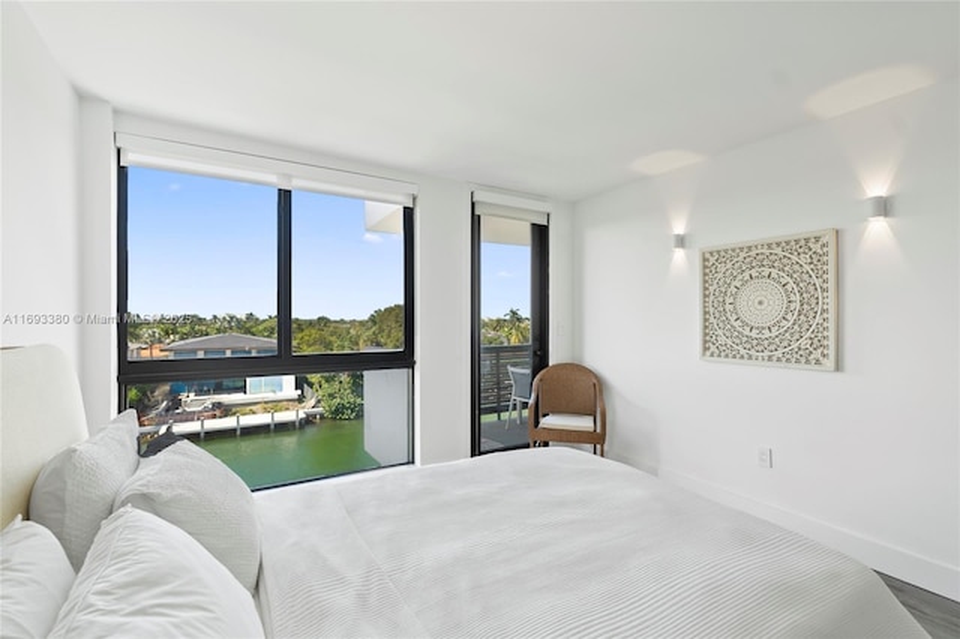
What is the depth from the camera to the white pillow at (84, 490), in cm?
104.9
